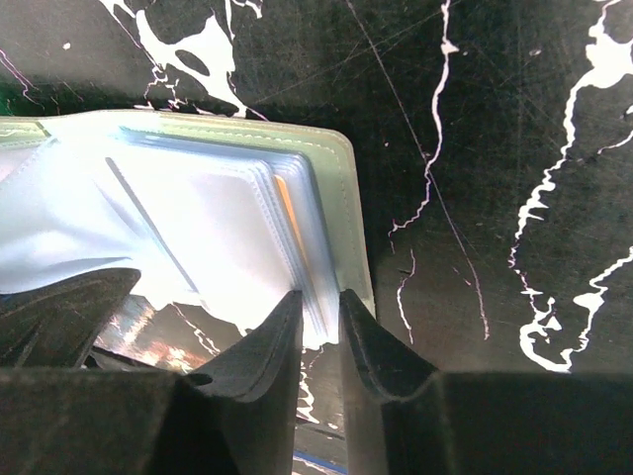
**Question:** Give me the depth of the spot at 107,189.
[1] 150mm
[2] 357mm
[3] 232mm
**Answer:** 1

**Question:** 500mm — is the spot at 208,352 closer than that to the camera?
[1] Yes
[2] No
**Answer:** 1

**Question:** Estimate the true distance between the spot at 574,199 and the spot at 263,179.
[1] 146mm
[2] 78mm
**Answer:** 2

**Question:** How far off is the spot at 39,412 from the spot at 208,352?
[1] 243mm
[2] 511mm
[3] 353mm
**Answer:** 1

